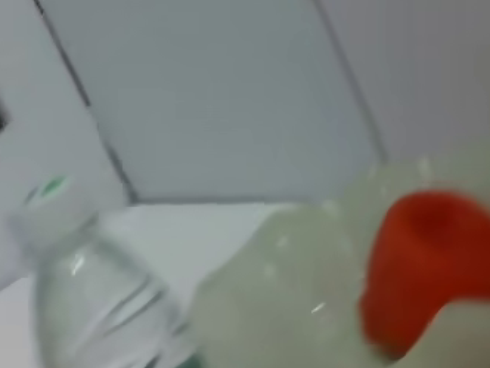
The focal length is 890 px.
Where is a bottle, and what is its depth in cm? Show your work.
Pixel: (121, 359)
Endpoints: (38, 341), (163, 288)
Size in the image = sqrt((163 - 38)**2 + (341 - 288)**2) = 136 px
Physical size ~ 5.3 cm
Depth = focal length * physical size / size in the image = 890 * 5.3 / 136 = 34.7 cm
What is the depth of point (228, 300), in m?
0.51
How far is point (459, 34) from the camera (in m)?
0.54
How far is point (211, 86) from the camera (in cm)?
77.0
